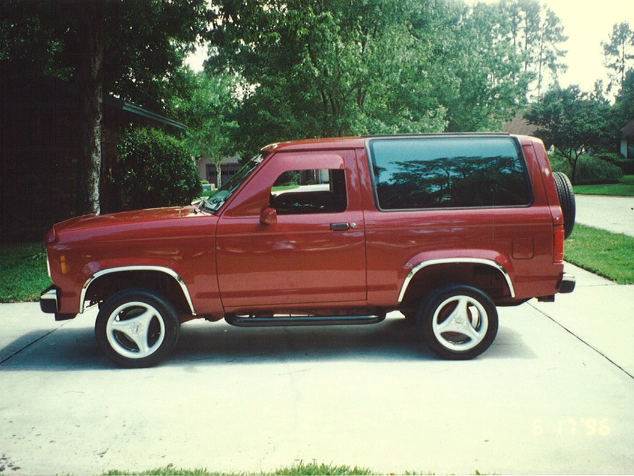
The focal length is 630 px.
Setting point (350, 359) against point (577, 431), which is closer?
point (577, 431)

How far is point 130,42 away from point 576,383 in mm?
14551

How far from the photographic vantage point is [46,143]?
15.0 metres

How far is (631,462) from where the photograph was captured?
3.60m

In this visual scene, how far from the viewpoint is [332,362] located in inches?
216

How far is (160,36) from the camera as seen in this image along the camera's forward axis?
14794 millimetres

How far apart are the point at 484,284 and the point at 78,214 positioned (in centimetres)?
932

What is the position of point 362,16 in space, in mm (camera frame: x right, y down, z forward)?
(1682, -8221, 23315)

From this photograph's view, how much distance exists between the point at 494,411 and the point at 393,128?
19064 mm

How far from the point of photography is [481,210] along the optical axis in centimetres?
544

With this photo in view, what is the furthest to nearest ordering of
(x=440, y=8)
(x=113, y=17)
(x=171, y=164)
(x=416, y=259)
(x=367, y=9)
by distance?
1. (x=440, y=8)
2. (x=367, y=9)
3. (x=171, y=164)
4. (x=113, y=17)
5. (x=416, y=259)

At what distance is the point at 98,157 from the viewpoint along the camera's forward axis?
12.6 metres

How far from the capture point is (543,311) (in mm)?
7243

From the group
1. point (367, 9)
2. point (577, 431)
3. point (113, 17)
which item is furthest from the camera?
point (367, 9)

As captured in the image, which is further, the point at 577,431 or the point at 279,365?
the point at 279,365

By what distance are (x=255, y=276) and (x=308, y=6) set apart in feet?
35.2

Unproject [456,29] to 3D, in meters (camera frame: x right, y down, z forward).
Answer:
(7.74, -11.58, 34.95)

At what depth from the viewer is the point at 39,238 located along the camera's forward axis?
1494cm

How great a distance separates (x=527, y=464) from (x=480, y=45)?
110 ft

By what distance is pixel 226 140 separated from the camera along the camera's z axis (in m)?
54.3

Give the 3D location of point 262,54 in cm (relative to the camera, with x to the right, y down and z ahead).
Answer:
(-192, -649, 2212)

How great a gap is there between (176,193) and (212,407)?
50.5ft
